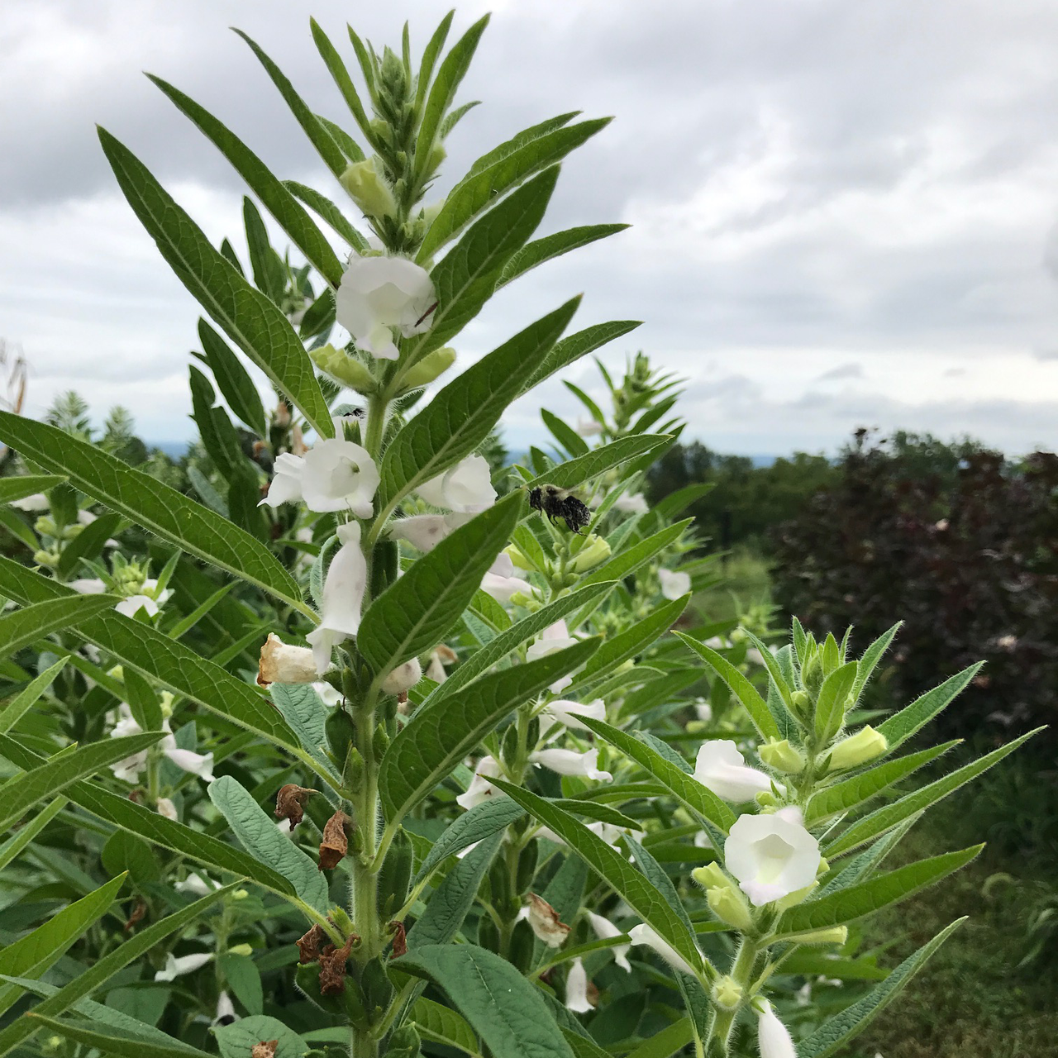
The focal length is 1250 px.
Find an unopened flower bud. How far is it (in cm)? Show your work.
Position in the image: (344, 369)
Endpoints: (313, 350), (376, 388)
Size in pixels = sqrt((376 - 313)^2 + (388 - 350)^2) = 74 px
Actual size ≈ 1.7 cm
Distance = focal length * actual size / size in pixels = 1250 * 1.7 / 74 = 28.7 cm
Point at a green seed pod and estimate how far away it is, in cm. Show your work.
Position in the image: (395, 874)
Endpoints: (388, 917), (403, 828)
Size in pixels = sqrt((403 - 388)^2 + (917 - 828)^2) = 90 px
Actual size ≈ 2.1 cm
Distance = focal length * actual size / size in pixels = 1250 * 2.1 / 90 = 29.2 cm
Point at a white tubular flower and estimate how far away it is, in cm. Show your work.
Position in the image: (340, 597)
Endpoints: (321, 675), (358, 521)
Size in pixels = sqrt((358 - 321)^2 + (675 - 521)^2) = 158 px
Actual size ≈ 3.4 cm
Distance = focal length * actual size / size in pixels = 1250 * 3.4 / 158 = 26.9 cm
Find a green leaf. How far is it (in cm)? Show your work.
Position in the image: (222, 288)
Endpoints: (102, 129), (333, 434)
Size in pixels = sqrt((333 - 102)^2 + (434 - 129)^2) = 383 px
Actual size ≈ 8.3 cm
Distance = focal length * actual size / size in pixels = 1250 * 8.3 / 383 = 27.1 cm
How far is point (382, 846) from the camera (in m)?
0.285
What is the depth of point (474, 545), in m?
0.236
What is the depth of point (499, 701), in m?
0.246
